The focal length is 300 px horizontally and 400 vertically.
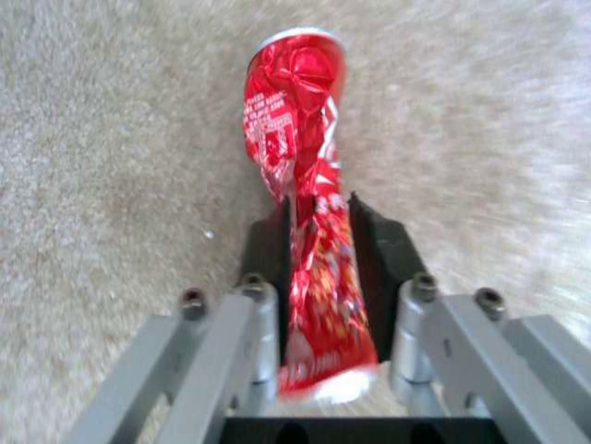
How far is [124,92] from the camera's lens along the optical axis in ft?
0.585

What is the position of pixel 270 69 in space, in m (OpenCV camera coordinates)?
(-0.011, -0.050, 0.133)

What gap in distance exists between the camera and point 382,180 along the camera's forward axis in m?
0.199

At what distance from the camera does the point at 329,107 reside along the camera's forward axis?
5.26 inches

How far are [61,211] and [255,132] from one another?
109 millimetres

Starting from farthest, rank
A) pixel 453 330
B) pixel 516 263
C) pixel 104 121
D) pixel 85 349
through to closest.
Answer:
1. pixel 516 263
2. pixel 104 121
3. pixel 85 349
4. pixel 453 330

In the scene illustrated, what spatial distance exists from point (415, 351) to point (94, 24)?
0.721 feet

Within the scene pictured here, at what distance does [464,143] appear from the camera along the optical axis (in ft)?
0.708

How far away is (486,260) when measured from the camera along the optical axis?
201mm

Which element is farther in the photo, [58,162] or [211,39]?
[211,39]

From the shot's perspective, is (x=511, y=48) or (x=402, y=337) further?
(x=511, y=48)

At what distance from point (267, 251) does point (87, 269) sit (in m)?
0.111

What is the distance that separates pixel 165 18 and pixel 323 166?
137 millimetres

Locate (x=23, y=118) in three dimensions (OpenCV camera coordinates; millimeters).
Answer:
(-148, -43, 164)

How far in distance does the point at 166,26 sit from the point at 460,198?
0.696 feet

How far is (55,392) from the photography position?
5.53 inches

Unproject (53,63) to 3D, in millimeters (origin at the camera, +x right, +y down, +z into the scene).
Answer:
(-140, -70, 174)

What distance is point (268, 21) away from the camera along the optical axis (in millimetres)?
204

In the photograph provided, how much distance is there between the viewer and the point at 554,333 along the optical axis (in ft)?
0.233

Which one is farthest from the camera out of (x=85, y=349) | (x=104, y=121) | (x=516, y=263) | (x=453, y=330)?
(x=516, y=263)

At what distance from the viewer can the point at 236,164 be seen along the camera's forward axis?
0.590ft

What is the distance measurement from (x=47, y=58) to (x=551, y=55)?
1.187 ft

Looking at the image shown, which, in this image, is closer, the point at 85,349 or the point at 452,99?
the point at 85,349
